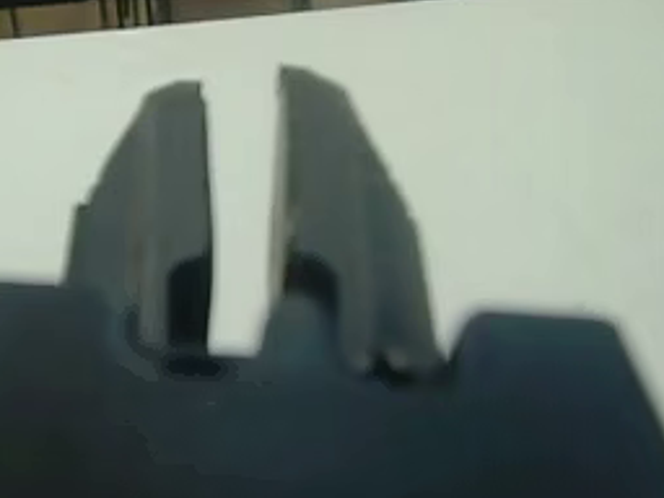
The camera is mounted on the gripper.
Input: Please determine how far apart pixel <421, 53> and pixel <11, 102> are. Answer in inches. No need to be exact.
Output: ~11 inches
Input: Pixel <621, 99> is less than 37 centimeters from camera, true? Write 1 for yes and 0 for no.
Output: 0
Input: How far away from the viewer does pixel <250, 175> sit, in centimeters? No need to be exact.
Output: ~38 centimeters
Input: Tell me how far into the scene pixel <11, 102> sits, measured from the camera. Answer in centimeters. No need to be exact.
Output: ~48 centimeters
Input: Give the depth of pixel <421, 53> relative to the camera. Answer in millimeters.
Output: ~547 millimeters
